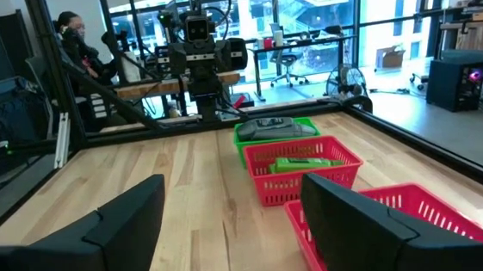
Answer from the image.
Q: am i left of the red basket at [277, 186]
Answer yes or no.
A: Yes.
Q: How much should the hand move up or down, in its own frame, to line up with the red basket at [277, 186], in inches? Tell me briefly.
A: Move the gripper 5.5 in down.
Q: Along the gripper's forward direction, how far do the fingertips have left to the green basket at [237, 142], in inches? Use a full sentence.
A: In the gripper's forward direction, the gap from the tips to the green basket at [237, 142] measures 15.6 in.
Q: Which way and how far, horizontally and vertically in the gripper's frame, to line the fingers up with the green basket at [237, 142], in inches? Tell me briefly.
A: Shift 1.4 in to the right and 5.1 in down.
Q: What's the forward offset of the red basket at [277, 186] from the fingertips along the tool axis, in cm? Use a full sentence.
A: Along where the gripper points, the separation between its tips and the red basket at [277, 186] is 24.6 cm.
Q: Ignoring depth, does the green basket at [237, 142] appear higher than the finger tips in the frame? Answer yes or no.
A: Yes.
